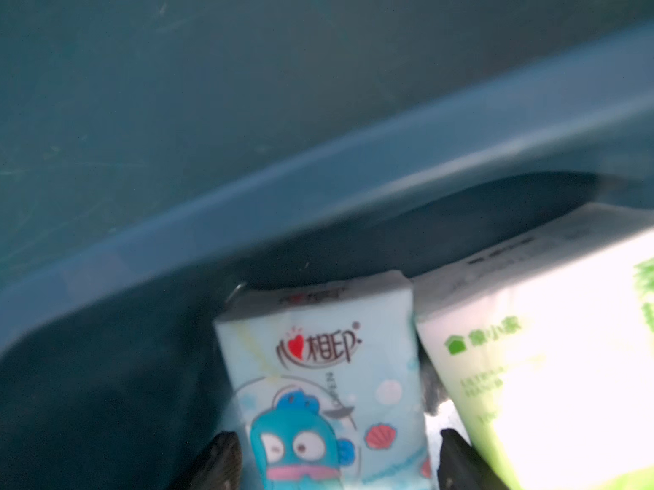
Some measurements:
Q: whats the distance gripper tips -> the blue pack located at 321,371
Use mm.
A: 26 mm
